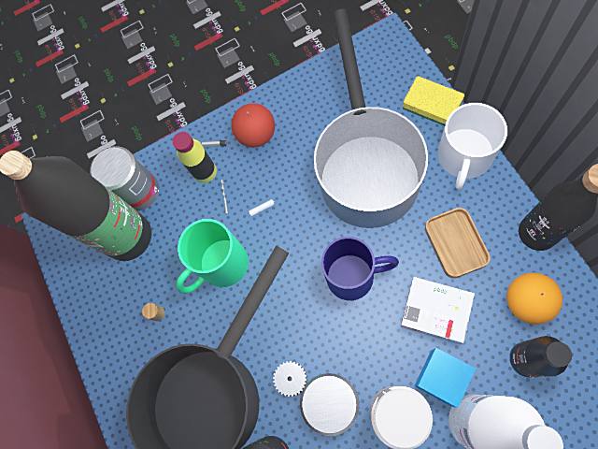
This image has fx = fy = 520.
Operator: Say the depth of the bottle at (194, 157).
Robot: about 0.823 m
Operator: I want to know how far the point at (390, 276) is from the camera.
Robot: about 0.824 m
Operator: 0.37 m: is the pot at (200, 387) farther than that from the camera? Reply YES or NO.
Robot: YES
